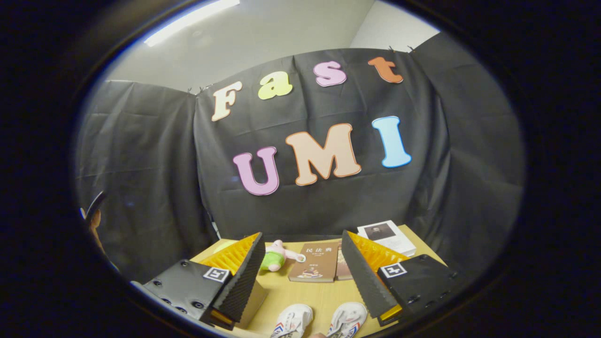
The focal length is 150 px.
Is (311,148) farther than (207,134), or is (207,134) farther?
(207,134)

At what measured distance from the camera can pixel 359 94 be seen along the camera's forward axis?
82.9 centimetres

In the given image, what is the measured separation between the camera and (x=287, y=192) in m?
0.937

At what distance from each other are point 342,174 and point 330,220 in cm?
32.8

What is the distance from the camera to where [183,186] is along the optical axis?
88.0 cm

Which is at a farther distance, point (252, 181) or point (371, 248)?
point (252, 181)

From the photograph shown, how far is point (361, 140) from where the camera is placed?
838 mm

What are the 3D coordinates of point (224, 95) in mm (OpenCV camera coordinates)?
(-702, -799, 1040)

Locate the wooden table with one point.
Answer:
(319, 294)

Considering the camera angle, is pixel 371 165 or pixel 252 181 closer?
pixel 371 165

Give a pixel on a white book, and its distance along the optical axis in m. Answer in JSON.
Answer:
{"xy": [386, 237], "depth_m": 0.484}

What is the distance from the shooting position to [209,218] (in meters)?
1.045

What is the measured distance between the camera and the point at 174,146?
83.6 centimetres

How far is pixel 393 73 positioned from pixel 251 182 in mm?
1400

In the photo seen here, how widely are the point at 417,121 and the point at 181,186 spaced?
66.60 inches

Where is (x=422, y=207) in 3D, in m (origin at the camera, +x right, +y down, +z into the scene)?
(0.722, 0.233, 0.726)

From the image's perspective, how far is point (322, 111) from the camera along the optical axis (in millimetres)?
886

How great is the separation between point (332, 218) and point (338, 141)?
1.730 feet

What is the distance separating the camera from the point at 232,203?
3.337 feet
